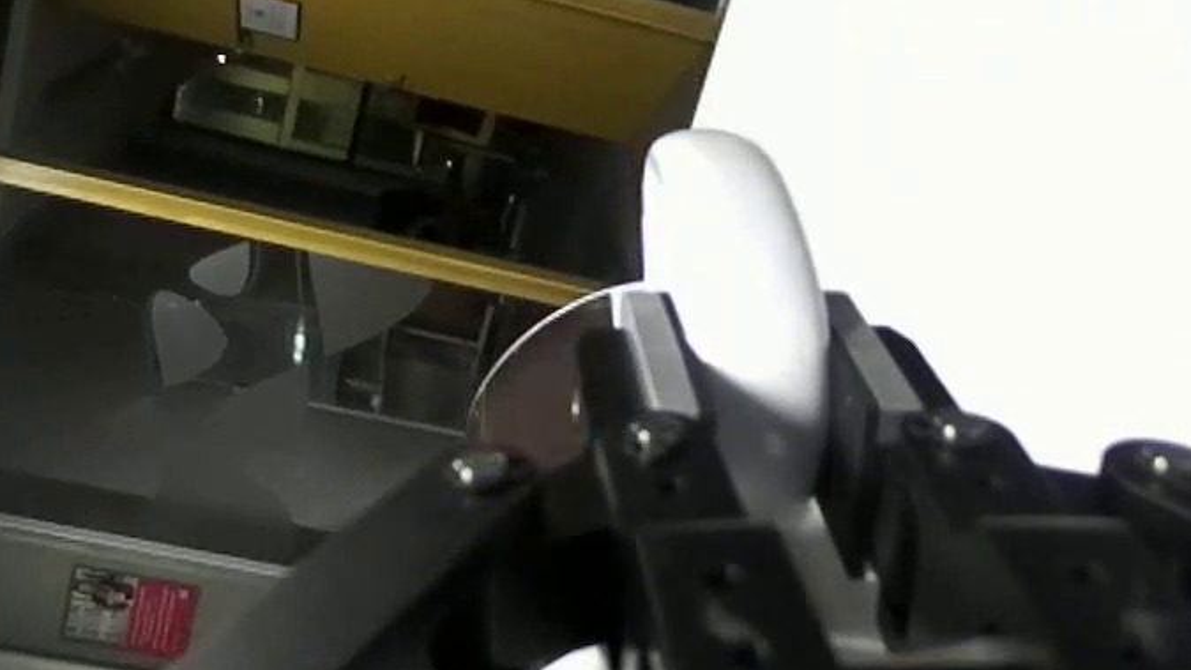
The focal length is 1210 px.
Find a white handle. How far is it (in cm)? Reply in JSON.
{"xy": [741, 299], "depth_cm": 15.5}
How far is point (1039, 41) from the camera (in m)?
0.598
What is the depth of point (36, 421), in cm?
460.9
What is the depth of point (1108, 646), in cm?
8.8
